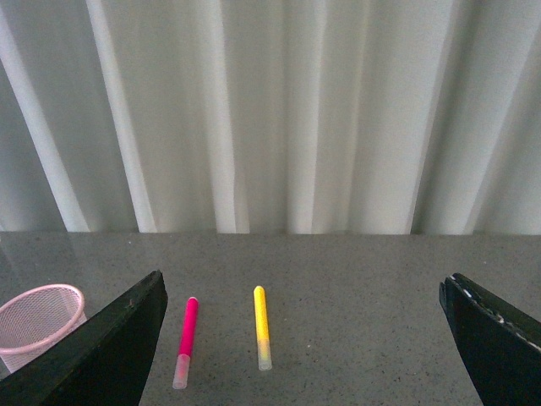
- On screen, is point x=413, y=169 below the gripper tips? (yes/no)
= no
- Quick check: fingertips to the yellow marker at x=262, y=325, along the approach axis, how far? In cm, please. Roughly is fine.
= 23
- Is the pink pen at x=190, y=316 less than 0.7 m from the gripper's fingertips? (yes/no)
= yes
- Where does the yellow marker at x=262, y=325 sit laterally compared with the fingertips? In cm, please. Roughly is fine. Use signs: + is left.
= 2
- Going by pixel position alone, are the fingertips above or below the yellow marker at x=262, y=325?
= above
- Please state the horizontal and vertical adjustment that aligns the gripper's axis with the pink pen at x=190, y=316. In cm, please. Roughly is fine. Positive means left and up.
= [12, -28]
